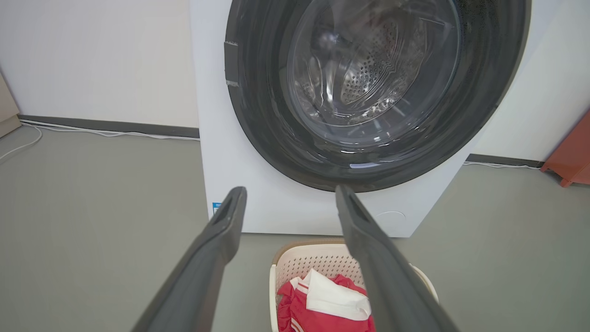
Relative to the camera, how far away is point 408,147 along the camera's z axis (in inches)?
18.48

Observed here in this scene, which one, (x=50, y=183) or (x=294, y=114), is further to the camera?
(x=50, y=183)

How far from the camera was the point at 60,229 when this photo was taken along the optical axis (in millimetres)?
594

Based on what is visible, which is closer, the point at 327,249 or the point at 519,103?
the point at 327,249

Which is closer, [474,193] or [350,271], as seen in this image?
[350,271]

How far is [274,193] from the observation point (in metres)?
0.558

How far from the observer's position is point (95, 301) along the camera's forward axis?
1.526 feet

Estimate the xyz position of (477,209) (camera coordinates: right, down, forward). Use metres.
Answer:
(0.702, 0.186, 0.829)

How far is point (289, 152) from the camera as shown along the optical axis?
0.461 meters

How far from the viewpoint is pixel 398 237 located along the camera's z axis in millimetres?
684

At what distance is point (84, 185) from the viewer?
2.410ft

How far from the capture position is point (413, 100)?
452 millimetres

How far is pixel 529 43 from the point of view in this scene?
14.71 inches

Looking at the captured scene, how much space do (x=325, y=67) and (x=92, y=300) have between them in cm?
69.5

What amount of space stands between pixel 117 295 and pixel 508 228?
46.95 inches

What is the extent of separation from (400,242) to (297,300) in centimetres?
38.1

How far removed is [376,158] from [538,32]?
0.359m

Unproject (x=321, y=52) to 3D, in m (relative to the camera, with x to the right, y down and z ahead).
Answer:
(0.052, -0.195, 0.408)

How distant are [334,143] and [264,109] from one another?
16.3 cm

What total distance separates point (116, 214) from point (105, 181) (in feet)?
0.589

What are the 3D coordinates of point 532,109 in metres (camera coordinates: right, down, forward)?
(1.011, -0.214, 0.894)
